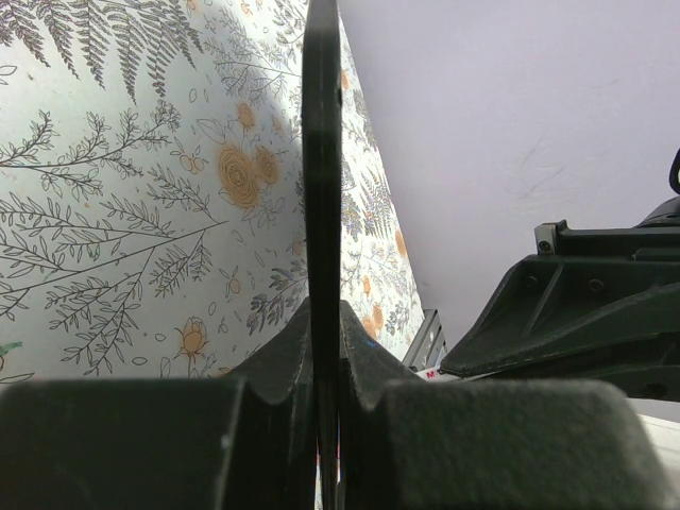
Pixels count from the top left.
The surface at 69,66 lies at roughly 18.3 centimetres from the camera.
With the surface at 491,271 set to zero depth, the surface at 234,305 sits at -40.1 centimetres.
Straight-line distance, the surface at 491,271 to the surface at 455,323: 11.1 centimetres.
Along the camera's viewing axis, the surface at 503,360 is 17.1 centimetres out.
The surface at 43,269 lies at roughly 15.4 centimetres from the camera.
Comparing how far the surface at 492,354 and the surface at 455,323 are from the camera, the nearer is the surface at 492,354.
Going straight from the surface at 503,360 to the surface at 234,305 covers 15.0 centimetres.
